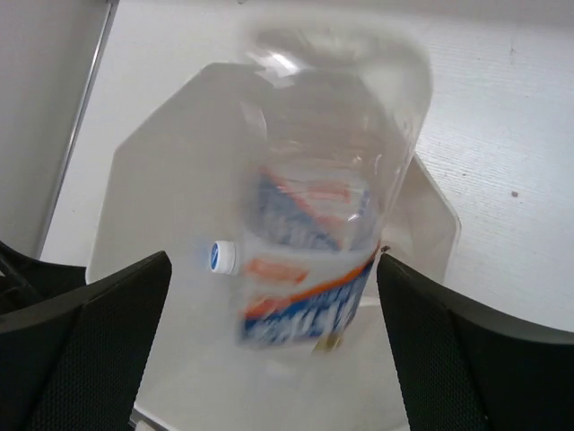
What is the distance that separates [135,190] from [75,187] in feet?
1.70

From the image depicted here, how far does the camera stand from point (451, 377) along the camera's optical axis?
83 mm

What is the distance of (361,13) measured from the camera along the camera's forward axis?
458 mm

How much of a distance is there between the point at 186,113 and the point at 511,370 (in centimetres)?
21.4

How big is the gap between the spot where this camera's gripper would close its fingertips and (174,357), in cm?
14.0

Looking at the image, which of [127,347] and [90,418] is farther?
[127,347]

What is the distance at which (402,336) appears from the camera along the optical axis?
0.12 meters

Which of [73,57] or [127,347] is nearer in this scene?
[127,347]

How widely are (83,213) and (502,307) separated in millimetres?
679

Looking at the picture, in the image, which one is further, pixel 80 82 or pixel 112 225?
pixel 80 82

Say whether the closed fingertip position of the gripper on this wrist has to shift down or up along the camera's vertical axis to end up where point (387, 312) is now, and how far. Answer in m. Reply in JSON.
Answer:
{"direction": "down", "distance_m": 0.018}

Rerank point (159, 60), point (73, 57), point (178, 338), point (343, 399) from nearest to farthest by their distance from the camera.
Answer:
point (178, 338), point (343, 399), point (159, 60), point (73, 57)

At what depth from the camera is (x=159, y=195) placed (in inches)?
9.99

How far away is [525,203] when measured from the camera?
37.8 centimetres

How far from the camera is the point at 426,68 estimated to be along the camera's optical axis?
42.4 centimetres

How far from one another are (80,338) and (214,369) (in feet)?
0.65

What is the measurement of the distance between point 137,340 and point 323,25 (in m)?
0.48

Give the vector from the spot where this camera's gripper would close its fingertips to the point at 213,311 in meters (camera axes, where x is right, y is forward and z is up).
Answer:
(-0.057, 0.148, -0.060)

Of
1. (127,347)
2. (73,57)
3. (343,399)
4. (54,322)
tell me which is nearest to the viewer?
(54,322)

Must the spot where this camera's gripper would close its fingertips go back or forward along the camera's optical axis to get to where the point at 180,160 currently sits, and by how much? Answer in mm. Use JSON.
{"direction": "forward", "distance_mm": 100}

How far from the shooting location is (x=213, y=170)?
27.5 centimetres

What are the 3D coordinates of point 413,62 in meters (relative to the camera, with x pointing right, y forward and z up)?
(0.155, 0.430, 0.195)

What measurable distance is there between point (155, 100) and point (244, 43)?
182 mm

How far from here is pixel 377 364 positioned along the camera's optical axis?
428mm

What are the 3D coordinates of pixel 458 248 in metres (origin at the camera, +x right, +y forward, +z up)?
(0.197, 0.401, -0.031)

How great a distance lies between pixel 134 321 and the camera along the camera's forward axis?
11.7 cm

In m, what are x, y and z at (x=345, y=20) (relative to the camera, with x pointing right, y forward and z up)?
(0.078, 0.465, 0.268)
